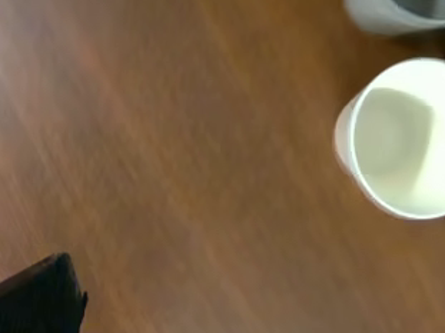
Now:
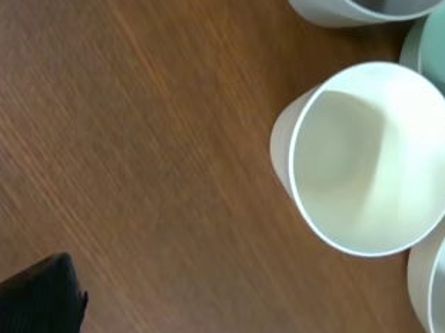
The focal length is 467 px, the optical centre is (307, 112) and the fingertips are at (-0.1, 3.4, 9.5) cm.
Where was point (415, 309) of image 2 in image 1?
out of view
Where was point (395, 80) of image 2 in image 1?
[439, 75]
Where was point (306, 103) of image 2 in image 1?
[361, 96]
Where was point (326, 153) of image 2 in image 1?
[383, 140]
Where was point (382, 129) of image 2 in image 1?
[430, 119]
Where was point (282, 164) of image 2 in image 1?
[345, 149]
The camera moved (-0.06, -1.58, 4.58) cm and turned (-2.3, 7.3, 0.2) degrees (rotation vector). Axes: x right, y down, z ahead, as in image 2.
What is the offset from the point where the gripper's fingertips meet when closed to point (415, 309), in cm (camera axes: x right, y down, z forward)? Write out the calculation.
Match in image 1: out of view, so can't triangulate
Estimated depth ≈ 26.9 cm
Right of the camera = (x - centre x) · depth / focal length = (415 - 307) · 26.9 / 467 = 6.2 cm
Down from the camera = (y - centre y) · depth / focal length = (309 - 112) · 26.9 / 467 = 11.3 cm
Offset = (right, down, depth) - fingertips = (6.2, 11.3, 26.9) - (-0.1, 3.4, 9.5) = (6.3, 7.9, 17.4) cm
Between the fingers? no
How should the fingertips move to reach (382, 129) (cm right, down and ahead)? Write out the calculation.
Match in image 1: (430, 119)
Lens distortion: small
With the camera's turn undone = (430, 119) rotated by (2.3, -7.3, -0.2) degrees = (368, 100)
Shift in y = 100 - 129 = -29 px
Pixels from centre = 100 - 112 = -12 px
Depth = (focal length · move down - pixels from centre · move ahead) / shift = (467 · (-1.58) - (-12) · 4.58) / (-29) = (-737.86 - (-54.96)) / (-29) = -682.9 / (-29) = 23.5 cm
Right of the camera = (x - centre x) · depth / focal length = (382 - 307) · 23.5 / 467 = 3.8 cm
Down from the camera = (y - centre y) · depth / focal length = (129 - 112) · 23.5 / 467 = 0.9 cm
Offset = (right, down, depth) - fingertips = (3.8, 0.9, 23.5) - (-0.1, 3.4, 9.5) = (3.9, -2.5, 14.0) cm
Between the fingers? no
